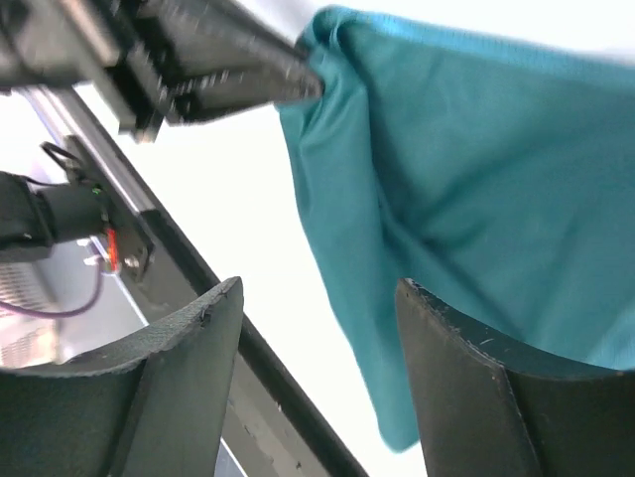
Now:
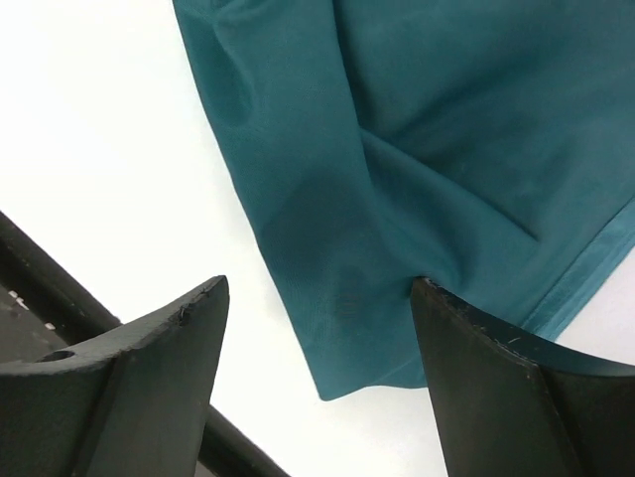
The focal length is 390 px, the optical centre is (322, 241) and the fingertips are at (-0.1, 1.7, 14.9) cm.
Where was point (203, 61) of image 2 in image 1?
[293, 170]
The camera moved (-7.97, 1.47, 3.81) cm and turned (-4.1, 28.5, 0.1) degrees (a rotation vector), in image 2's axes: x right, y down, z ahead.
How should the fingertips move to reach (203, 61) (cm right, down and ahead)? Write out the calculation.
Same point in image 1: (293, 170)
Lens distortion: small
Corrected for the turn = (293, 170) rotated by (4.1, -28.5, -0.1) degrees = (68, 124)
Disparity in x = 68 - 203 = -135 px
Pixels from centre = 68 - 322 = -254 px
Depth = (focal length · move right - pixels from centre · move ahead) / disparity = (390 · (-7.97) - (-254) · 3.81) / (-135) = (-3108.3 - (-967.74)) / (-135) = -2140.56 / (-135) = 15.9 cm
Right of the camera = (x - centre x) · depth / focal length = (203 - 322) · 15.9 / 390 = -4.9 cm
Down from the camera = (y - centre y) · depth / focal length = (61 - 241) · 15.9 / 390 = -7.3 cm
From the fingertips = (right, down, depth) - fingertips = (-4.9, -7.3, 15.9) - (-0.1, 1.7, 14.9) = (-4.8, -9.0, 1.0) cm
Between the fingers? no
